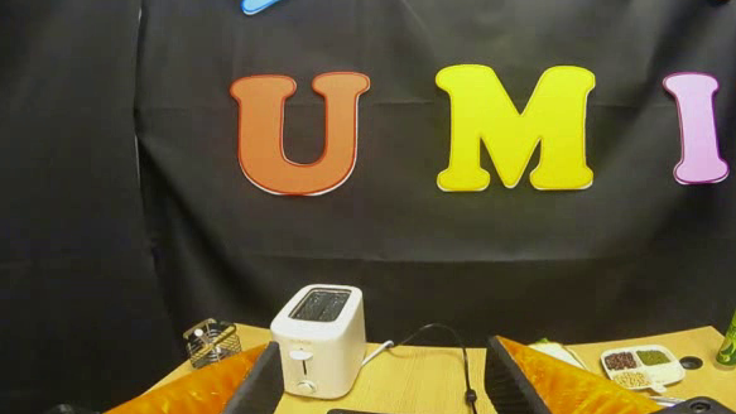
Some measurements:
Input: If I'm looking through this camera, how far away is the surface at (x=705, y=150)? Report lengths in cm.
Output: 66.1 cm
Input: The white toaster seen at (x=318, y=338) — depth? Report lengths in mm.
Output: 562 mm
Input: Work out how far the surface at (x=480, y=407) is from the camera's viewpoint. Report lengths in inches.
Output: 22.3 in
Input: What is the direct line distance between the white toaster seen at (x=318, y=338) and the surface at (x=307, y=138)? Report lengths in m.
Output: 0.472 m
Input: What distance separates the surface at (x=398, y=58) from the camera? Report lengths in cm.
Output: 79.1 cm
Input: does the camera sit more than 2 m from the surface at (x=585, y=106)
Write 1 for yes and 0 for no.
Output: 0
